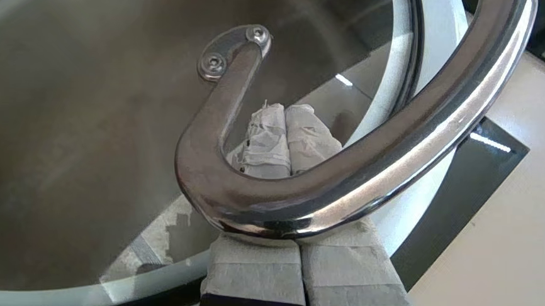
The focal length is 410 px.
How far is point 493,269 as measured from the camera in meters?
0.300

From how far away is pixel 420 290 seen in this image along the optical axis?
288 mm

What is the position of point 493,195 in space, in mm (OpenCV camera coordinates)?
(170, 33, 323)

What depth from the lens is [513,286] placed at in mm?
297

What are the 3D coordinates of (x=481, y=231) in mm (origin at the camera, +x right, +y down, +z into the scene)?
(154, 58, 311)

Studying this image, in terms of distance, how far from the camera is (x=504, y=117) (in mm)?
346

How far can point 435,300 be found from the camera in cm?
28.6

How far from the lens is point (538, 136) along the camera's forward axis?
34.5 centimetres

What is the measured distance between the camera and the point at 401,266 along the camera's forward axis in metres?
0.288

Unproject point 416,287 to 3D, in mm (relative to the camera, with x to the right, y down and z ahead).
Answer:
(99, 93, 288)

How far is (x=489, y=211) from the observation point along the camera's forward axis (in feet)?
1.043

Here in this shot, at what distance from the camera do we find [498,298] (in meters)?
0.292
